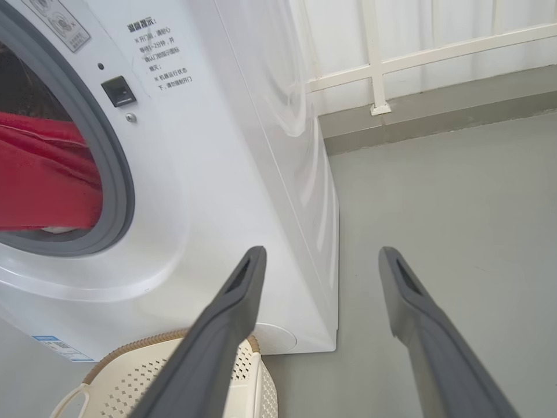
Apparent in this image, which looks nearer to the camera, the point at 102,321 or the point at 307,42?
the point at 102,321

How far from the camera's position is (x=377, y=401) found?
1.307 ft

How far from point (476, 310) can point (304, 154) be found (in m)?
0.405

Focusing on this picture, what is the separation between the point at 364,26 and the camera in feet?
3.260

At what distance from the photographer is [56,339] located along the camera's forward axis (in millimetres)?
575

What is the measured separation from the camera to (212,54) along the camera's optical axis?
8.82 inches

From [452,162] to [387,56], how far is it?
496mm

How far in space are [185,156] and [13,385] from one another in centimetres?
83.6

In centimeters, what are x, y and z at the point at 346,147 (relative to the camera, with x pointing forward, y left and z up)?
(108.4, -25.7, 23.4)

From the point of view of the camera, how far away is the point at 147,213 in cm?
35.0

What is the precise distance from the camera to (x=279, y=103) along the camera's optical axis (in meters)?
0.377

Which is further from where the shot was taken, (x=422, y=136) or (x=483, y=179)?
(x=422, y=136)

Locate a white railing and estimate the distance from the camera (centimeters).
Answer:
(465, 46), 95.8 centimeters

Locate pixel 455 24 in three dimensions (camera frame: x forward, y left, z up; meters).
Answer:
(0.940, -0.598, 0.633)

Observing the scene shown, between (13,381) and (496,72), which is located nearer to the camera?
(13,381)

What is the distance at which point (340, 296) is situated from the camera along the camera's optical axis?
1.877ft

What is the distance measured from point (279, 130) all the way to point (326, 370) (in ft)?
1.296

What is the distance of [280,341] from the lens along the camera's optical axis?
0.457 m
